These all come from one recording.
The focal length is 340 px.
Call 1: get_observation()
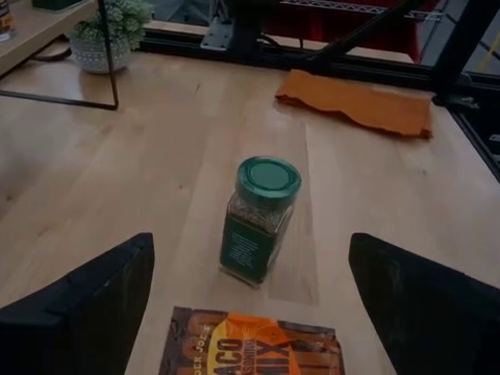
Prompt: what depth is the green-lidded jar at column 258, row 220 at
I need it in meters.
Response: 0.239m.

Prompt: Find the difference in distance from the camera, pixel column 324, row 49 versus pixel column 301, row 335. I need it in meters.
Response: 0.383m.

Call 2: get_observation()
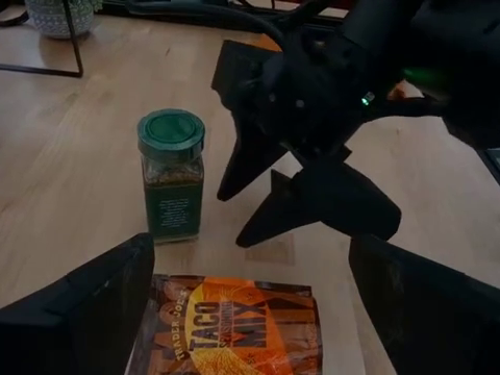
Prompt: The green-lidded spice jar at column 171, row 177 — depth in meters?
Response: 0.223m.

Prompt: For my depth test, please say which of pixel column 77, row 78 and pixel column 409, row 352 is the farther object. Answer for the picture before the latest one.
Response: Pixel column 77, row 78.

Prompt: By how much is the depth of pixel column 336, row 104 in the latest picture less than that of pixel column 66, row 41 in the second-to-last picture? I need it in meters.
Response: 0.399m.

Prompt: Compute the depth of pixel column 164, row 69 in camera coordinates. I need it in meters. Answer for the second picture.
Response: 0.479m.

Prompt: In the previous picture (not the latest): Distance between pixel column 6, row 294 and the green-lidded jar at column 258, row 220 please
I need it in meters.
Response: 0.209m.

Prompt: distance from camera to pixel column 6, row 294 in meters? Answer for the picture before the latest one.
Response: 0.250m.

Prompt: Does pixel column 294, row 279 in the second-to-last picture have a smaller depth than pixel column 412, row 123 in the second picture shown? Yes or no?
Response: Yes.

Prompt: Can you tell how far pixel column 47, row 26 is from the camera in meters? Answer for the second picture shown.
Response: 0.472m.

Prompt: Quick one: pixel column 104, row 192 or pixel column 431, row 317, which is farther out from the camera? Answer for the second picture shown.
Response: Pixel column 104, row 192.

